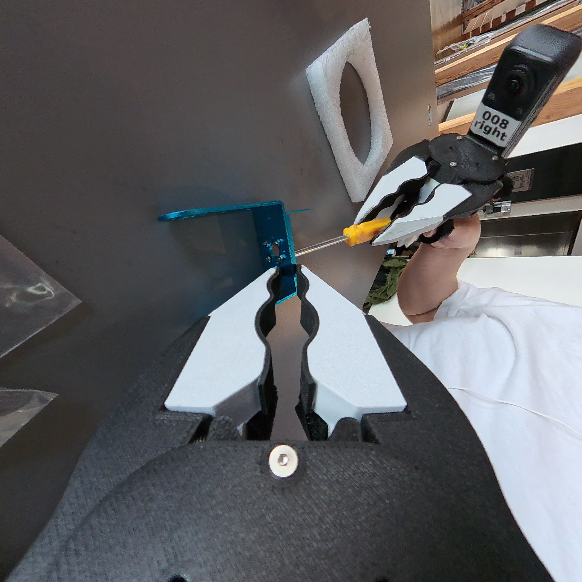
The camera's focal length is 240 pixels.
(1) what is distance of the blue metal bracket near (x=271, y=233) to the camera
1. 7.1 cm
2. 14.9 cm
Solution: 2
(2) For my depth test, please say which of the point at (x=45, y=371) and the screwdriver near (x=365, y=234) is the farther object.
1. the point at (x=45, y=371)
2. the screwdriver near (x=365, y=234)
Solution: 2
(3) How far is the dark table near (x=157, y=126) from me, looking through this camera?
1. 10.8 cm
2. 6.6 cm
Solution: 1
